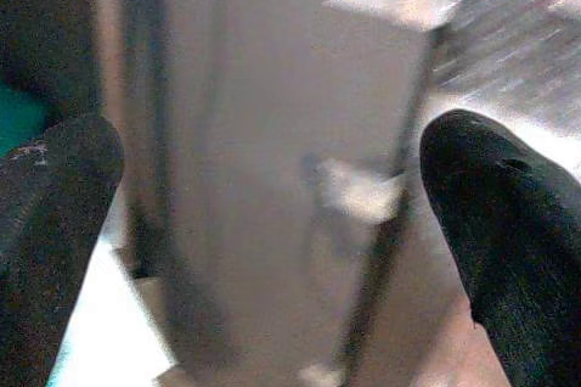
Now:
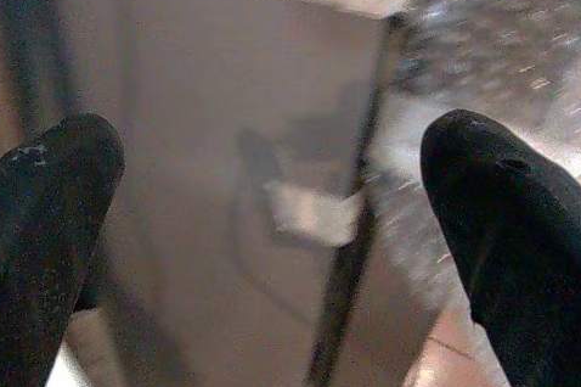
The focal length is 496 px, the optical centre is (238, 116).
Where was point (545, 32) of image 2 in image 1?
[554, 46]
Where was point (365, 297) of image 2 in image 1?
[398, 274]
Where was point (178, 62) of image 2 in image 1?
[257, 57]
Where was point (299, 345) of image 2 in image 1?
[336, 319]
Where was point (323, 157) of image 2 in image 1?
[372, 144]
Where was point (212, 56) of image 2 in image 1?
[286, 53]
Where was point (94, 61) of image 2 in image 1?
[186, 52]
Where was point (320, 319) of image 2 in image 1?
[357, 294]
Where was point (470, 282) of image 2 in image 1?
on the gripper
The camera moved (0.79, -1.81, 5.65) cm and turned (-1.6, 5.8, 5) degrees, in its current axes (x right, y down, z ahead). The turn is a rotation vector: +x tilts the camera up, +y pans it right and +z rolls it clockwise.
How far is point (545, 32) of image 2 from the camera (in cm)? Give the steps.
In image 1: (554, 46)
Lens distortion: small
Corrected for the turn = (554, 46) rotated by (1.6, -5.8, -5) degrees = (482, 12)
Shift in x = 482 - 545 = -63 px
Pixels from centre = 482 - 238 = 244 px
Depth = (focal length × move right - pixels from centre × move ahead) / shift = (496 × 0.79 - 244 × 5.65) / (-63) = (391.84 - 1378.6) / (-63) = -986.76 / (-63) = 15.7 cm
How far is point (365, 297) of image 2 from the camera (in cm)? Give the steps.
In image 1: (398, 274)
Lens distortion: small
Corrected for the turn = (398, 274) rotated by (1.6, -5.8, -5) degrees = (355, 243)
Shift in y = 243 - 297 = -54 px
Pixels from centre = 243 - 116 = 127 px
Depth = (focal length × move down - pixels from centre × move ahead) / shift = (496 × (-1.81) - 127 × 5.65) / (-54) = (-897.76 - 717.55) / (-54) = -1615.31 / (-54) = 29.9 cm
